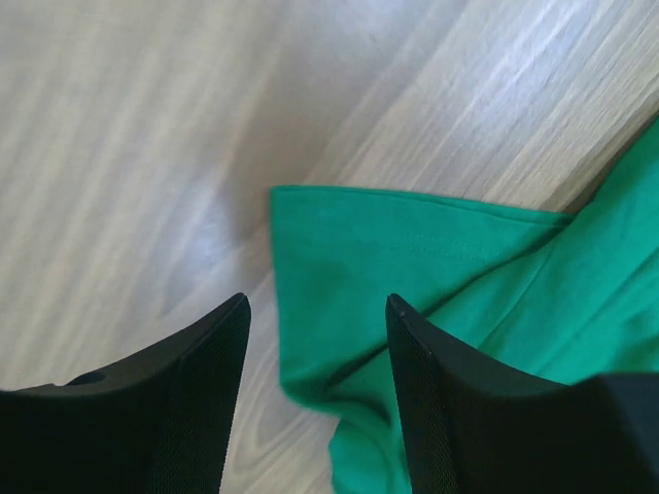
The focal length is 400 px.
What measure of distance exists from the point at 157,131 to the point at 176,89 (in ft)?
0.057

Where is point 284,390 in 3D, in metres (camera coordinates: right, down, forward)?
(-0.024, 0.068, 0.199)

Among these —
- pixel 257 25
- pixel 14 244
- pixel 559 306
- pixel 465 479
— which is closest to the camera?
pixel 465 479

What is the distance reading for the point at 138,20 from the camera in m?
0.137

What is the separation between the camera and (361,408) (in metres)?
0.200

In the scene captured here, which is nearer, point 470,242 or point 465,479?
point 465,479

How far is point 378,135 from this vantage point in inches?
6.24

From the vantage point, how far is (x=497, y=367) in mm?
81

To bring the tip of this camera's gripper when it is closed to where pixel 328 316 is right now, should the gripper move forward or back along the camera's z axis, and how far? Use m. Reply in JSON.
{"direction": "forward", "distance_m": 0.035}

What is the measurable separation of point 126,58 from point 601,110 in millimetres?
185

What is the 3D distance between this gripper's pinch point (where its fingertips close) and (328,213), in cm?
3.7

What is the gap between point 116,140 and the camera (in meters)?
0.151

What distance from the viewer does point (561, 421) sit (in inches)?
1.64

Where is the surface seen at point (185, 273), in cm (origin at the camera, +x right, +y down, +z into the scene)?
(-6.3, 0.9, 17.3)

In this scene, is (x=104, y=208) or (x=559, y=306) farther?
(x=559, y=306)

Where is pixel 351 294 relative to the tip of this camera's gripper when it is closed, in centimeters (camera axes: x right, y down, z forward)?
(1.4, 0.3, 3.2)

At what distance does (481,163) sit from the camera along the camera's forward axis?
166 millimetres

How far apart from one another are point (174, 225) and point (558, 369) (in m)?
0.198

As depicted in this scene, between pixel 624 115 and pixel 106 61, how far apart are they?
7.96 inches

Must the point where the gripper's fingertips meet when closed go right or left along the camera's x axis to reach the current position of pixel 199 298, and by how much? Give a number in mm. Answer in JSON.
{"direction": "left", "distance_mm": 53}

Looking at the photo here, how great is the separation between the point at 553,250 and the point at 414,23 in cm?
11.2

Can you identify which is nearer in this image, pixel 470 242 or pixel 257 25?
pixel 257 25

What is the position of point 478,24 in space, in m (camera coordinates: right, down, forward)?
(0.054, -0.084, 0.147)

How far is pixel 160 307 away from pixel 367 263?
0.093 m

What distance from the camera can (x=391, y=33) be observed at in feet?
0.478

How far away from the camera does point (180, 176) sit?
158 millimetres

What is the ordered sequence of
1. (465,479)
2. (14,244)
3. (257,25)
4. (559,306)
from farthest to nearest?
(559,306) > (14,244) > (257,25) > (465,479)
